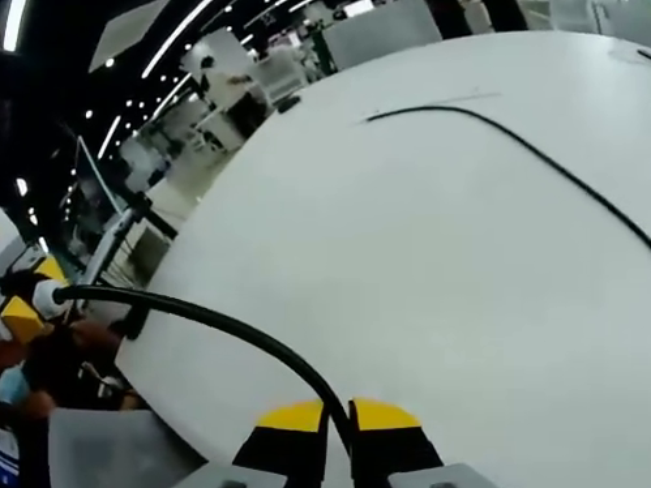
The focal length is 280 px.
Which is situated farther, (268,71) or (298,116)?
(268,71)

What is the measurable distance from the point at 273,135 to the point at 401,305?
698mm

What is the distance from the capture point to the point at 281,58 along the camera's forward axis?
8.138 feet

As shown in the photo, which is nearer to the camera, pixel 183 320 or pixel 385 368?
pixel 385 368

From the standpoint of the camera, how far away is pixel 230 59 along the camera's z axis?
4855 mm

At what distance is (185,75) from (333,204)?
660.1cm

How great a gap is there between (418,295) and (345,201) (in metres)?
0.174

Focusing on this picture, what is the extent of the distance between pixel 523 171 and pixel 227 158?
4508 millimetres

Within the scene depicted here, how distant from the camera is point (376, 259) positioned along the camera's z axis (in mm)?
263

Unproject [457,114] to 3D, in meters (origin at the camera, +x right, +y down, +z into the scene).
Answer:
(0.202, -0.206, 0.361)

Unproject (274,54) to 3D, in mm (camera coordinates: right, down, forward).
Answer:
(-548, -2078, 2450)

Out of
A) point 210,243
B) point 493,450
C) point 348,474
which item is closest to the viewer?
point 493,450

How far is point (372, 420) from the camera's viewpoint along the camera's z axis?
0.079 meters

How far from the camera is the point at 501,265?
0.617 feet

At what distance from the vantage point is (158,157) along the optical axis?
485.7 cm

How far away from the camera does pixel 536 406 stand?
11.1 centimetres

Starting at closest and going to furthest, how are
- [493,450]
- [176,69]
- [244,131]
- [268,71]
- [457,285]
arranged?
[493,450] < [457,285] < [268,71] < [244,131] < [176,69]

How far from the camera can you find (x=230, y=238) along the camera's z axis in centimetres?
45.9

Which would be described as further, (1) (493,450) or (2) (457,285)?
(2) (457,285)

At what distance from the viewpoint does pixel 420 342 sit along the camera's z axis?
0.613ft

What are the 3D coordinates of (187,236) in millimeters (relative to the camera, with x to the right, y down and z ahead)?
(-330, -22, 603)

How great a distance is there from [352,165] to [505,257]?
0.270 m

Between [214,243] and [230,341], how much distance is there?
0.242m
